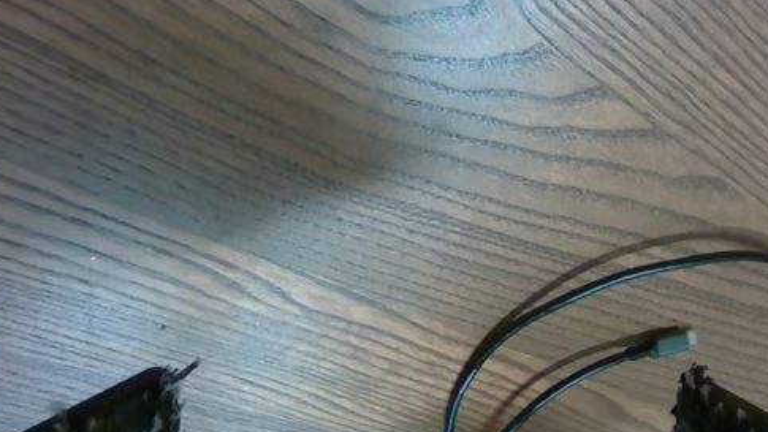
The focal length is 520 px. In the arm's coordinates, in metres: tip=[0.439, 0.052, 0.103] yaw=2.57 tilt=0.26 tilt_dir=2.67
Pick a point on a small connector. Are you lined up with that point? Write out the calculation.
Small connector: at (673, 344)
Going straight down, the gripper lands at: (356, 190)
Gap right in the picture ≈ 0.164 m
Gap up in the picture ≈ -0.104 m
Picture right, in the arm's axes = (cos(yaw), sin(yaw)) = (cos(2.57), sin(2.57)) = (-0.841, 0.541)
Picture up, in the arm's axes = (-sin(yaw), cos(yaw)) = (-0.541, -0.841)
Move = gap right × picture right + gap up × picture up = 0.164 × (-0.841, 0.541) + (-0.104) × (-0.541, -0.841) = (-0.082, 0.176) m
Target = tip + move = (0.439, 0.052) + (-0.082, 0.176) = (0.357, 0.228) m
Length of the move = √((-0.082)² + 0.176²) = 0.194 m
Lined up (within 0.02 m)? 0.194 ≥ 0.02, so no
